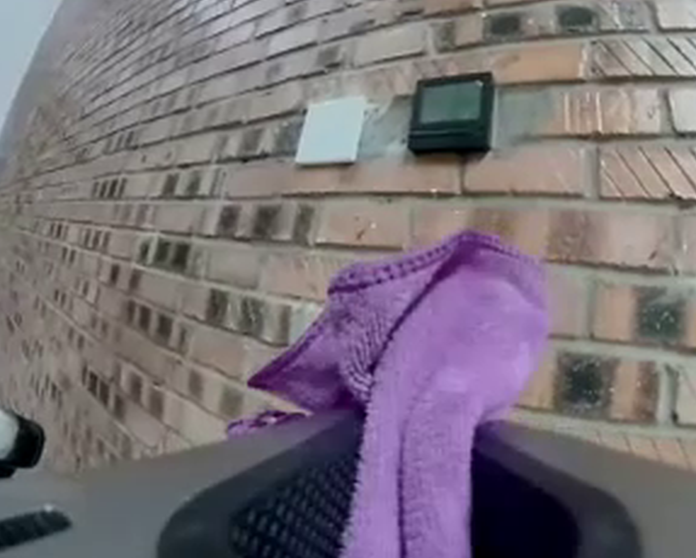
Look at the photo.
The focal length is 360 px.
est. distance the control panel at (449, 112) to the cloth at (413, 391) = 32.5 centimeters
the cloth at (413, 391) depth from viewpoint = 9.1 centimeters
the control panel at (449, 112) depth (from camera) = 33.5 centimeters
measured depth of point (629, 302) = 23.5 centimeters
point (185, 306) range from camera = 55.4 centimeters
